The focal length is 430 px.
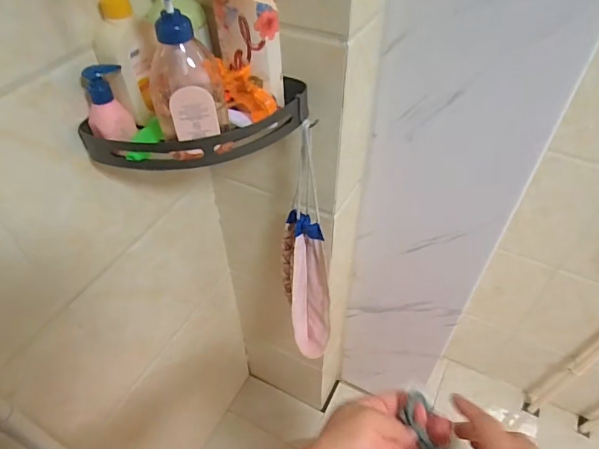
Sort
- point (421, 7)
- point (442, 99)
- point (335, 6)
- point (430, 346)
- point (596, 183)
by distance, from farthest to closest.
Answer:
point (430, 346) → point (596, 183) → point (442, 99) → point (421, 7) → point (335, 6)

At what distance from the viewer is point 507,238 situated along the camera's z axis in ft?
3.33

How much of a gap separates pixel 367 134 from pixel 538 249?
55.5 cm

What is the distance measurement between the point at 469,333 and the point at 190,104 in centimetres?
115.3

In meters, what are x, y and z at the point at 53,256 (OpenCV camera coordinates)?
(-0.324, 0.042, 0.571)

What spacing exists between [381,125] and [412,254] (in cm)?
30.7

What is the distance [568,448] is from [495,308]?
0.57m

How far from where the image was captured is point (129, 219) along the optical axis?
0.66m

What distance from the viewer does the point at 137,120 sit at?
0.55 meters

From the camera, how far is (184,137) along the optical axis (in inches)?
19.40

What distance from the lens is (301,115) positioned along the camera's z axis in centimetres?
56.3

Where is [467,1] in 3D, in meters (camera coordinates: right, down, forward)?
(0.214, -0.284, 0.549)

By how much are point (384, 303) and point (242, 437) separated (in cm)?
67.4

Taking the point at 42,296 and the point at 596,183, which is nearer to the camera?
the point at 42,296

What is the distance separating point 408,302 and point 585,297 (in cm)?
44.5

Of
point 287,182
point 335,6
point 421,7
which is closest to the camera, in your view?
point 335,6

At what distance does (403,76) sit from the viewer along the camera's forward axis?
639 millimetres

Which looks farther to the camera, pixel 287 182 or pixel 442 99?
pixel 287 182

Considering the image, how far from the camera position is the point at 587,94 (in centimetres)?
75.0

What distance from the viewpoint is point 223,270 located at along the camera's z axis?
990 mm

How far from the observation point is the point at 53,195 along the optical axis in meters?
0.53

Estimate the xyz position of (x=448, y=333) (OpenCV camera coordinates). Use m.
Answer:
(0.344, 0.252, 0.998)

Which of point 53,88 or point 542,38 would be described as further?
point 542,38
